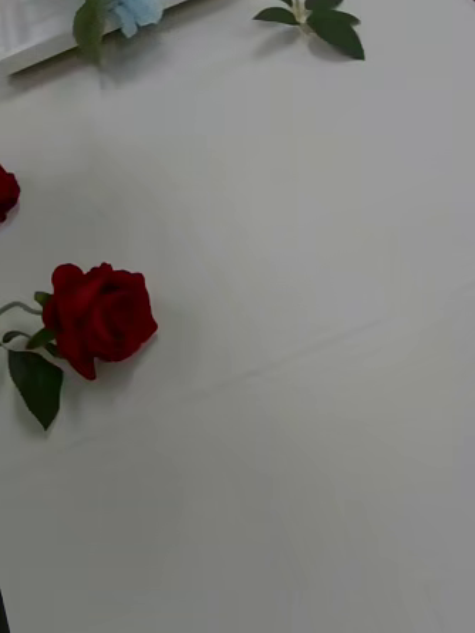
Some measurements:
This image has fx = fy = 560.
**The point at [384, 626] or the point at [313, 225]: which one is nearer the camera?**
point at [384, 626]

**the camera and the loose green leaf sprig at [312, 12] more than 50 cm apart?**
Yes.

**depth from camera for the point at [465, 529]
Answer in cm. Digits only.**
32.5

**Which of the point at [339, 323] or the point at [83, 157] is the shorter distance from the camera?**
point at [339, 323]

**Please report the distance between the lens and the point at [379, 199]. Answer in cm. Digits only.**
46.9

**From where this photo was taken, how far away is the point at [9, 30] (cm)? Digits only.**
75.1

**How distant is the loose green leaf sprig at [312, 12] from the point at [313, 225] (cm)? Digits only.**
30.8

